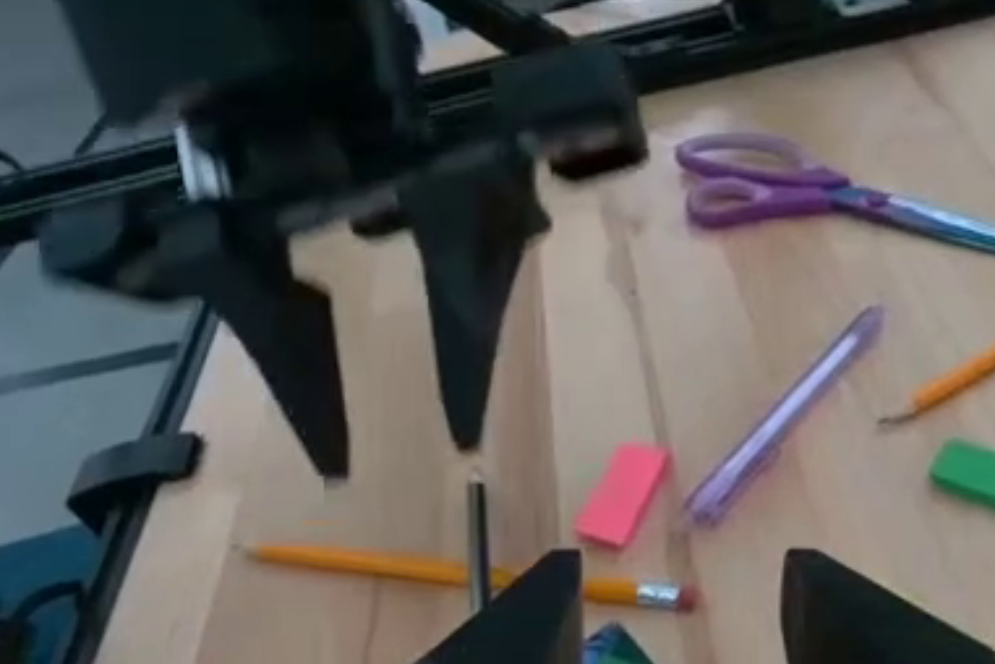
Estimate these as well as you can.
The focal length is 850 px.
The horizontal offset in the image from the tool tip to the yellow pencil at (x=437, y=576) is 7.1 cm to the left.
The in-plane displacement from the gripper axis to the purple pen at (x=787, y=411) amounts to 6.2 cm to the right and 5.2 cm down.
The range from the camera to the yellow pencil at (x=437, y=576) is 31.1 cm.
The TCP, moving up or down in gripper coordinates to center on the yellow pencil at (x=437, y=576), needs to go 10.3 cm down.
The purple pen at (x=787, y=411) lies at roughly 33.0 cm from the camera.
